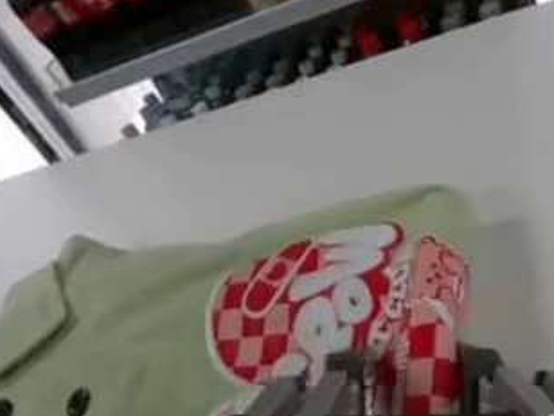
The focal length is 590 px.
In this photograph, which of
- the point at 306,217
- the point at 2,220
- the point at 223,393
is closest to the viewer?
the point at 223,393

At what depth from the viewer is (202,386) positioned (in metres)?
0.26

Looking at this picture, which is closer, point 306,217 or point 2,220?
point 306,217

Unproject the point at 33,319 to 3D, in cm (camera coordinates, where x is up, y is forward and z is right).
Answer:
(-6.5, 37.1, -13.6)

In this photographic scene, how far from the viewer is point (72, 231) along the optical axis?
477 millimetres

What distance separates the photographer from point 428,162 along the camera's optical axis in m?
0.32

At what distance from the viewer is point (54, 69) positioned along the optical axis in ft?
4.23

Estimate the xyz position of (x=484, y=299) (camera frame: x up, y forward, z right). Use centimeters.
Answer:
(-3.7, 22.6, 8.4)

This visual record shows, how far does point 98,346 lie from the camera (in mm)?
321

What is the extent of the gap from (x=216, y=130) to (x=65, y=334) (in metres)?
0.21

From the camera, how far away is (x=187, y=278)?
0.33m

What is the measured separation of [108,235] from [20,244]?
0.10 meters

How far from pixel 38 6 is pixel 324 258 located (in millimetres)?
1104

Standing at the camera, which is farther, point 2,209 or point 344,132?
point 2,209

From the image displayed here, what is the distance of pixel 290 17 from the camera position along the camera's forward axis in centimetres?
102.1

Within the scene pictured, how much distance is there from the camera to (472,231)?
10.21 inches

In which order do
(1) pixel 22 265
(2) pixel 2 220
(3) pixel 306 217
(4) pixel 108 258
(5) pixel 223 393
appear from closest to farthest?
(5) pixel 223 393
(3) pixel 306 217
(4) pixel 108 258
(1) pixel 22 265
(2) pixel 2 220

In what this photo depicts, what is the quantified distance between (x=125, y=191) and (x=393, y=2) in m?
0.81

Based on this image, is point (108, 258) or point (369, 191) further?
point (108, 258)

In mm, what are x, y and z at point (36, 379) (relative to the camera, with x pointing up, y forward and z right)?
(-88, 330, -120)

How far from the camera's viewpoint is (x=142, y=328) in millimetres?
314

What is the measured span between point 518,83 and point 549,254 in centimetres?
15.4

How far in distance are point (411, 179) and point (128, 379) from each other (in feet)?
0.56
